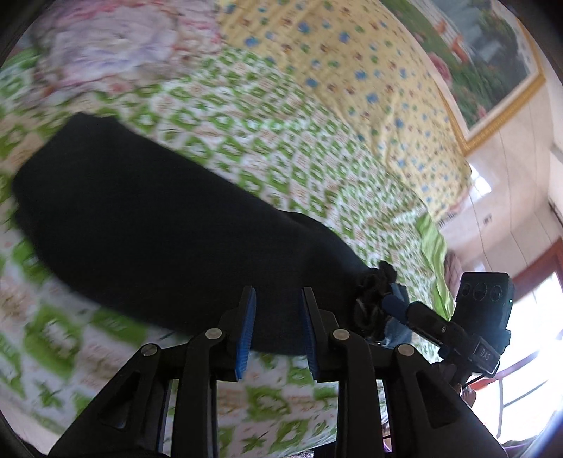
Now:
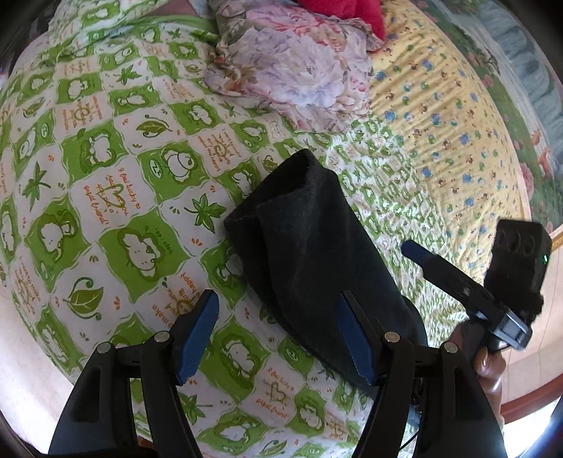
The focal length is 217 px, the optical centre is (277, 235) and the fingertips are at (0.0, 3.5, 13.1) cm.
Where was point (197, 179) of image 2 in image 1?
[7, 195]
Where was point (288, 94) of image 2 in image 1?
[102, 69]
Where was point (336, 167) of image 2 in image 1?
[168, 110]
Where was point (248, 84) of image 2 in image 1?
[59, 83]
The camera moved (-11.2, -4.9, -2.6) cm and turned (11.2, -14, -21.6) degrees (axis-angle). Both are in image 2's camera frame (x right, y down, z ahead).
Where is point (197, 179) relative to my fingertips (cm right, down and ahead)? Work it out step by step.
In image 1: (7, 195)
Lens distortion: too large to triangulate
Depth by eye ≈ 14.4 cm
Right of the camera ≈ -5.7 cm
Down from the camera ≈ -4.0 cm
From the fingertips = (right, down, depth) - fingertips = (-5.7, -4.0, 14.4) - (0.0, 3.5, 13.1) = (-5.7, -7.5, 1.3) cm
Between the fingers? no
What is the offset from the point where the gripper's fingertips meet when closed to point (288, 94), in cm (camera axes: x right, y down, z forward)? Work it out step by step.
In image 1: (102, 69)
Lens distortion: too large to triangulate
Depth by eye ≈ 26.0 cm
Right of the camera ≈ 1.4 cm
Down from the camera ≈ -19.9 cm
From the fingertips = (right, down, depth) - fingertips = (1.4, -19.9, 26.0) - (0.0, 3.5, 13.1) = (1.4, -23.4, 12.9) cm
Between the fingers? no
